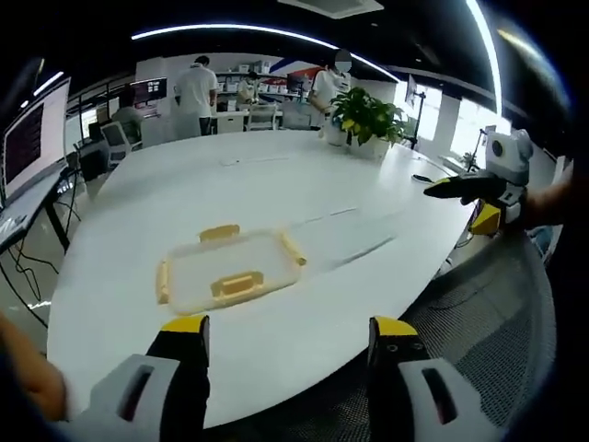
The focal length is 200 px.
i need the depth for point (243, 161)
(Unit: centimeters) Roughly 61 centimeters from the viewpoint.
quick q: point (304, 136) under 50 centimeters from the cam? No
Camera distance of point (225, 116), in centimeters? Close to 278 centimeters.
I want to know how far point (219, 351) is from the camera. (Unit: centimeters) Maybe 16 centimeters.
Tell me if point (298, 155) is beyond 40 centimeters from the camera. Yes
